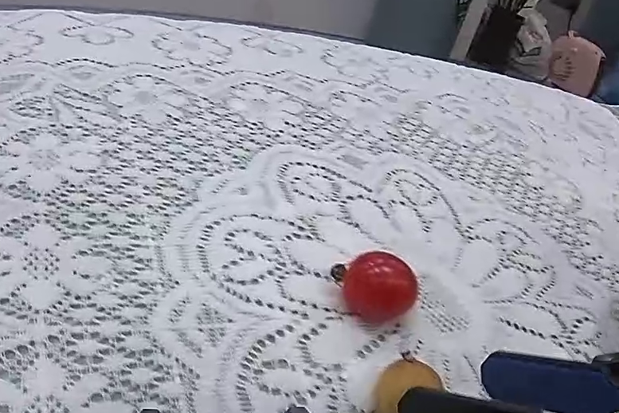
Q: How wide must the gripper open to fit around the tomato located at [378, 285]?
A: 3.3 cm
